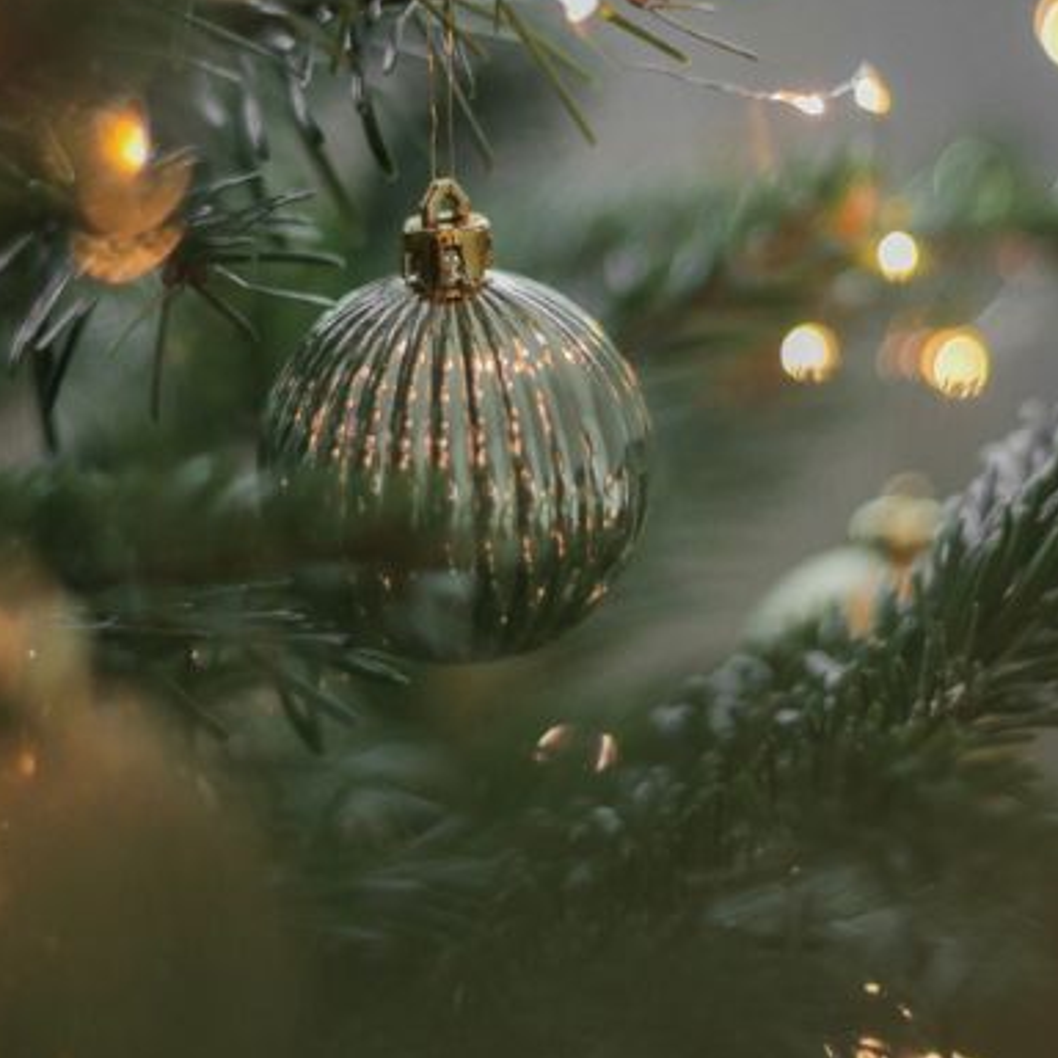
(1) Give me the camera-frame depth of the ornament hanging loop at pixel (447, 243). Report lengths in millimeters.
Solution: 443
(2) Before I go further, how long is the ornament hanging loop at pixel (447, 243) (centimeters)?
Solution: 1.9
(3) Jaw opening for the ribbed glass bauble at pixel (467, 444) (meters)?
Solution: 0.062
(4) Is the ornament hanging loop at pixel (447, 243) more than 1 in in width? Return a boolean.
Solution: false
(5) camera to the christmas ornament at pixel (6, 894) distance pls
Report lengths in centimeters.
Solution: 37.9
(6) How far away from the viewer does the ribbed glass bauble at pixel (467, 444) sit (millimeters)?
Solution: 427
